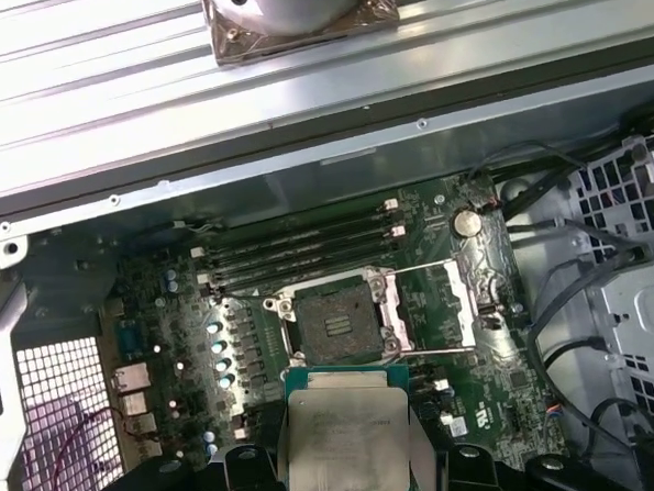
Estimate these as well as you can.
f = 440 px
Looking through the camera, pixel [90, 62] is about 376 mm away.
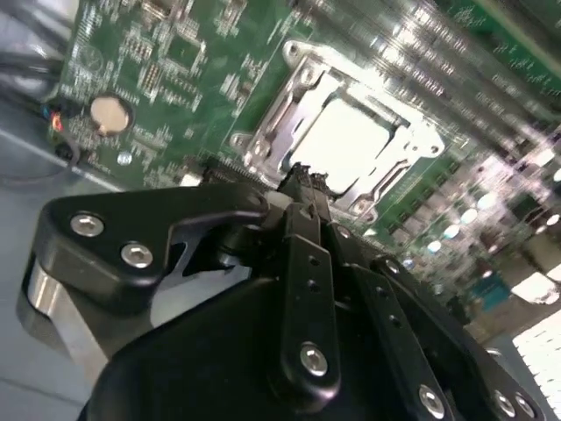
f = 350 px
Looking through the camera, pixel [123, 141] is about 199 mm away.
